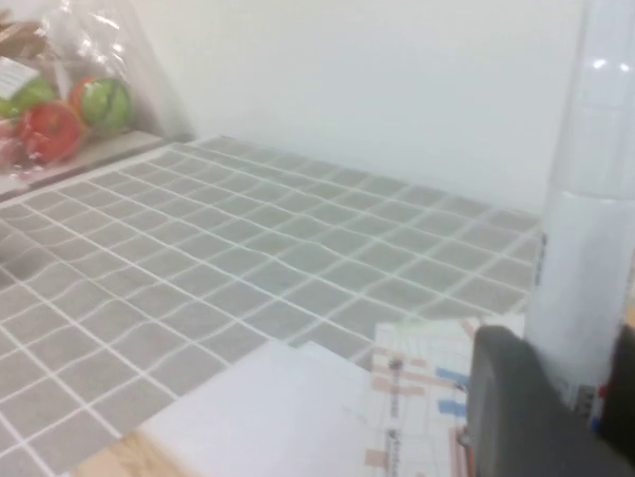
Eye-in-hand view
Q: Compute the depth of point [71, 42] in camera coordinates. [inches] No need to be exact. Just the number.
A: 40
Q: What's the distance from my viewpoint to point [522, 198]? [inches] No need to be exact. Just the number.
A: 24
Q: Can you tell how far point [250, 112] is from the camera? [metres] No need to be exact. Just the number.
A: 0.83
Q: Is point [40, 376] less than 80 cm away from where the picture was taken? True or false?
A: true
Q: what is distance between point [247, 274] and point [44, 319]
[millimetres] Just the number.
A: 152
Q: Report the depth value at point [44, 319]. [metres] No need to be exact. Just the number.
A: 0.47
